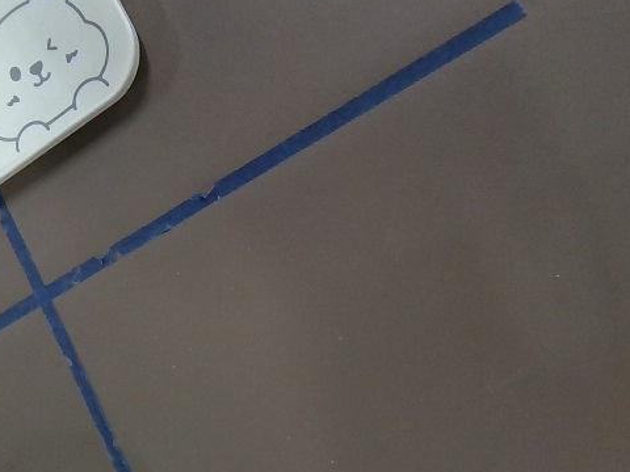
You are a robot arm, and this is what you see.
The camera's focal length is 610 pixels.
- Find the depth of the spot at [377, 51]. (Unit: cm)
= 32.0
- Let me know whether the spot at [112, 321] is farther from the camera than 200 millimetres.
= Yes.
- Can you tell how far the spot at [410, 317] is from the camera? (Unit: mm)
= 325
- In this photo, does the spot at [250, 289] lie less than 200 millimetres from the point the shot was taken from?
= No.
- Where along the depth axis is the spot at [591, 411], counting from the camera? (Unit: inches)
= 12.1
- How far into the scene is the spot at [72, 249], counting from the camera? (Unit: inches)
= 14.7
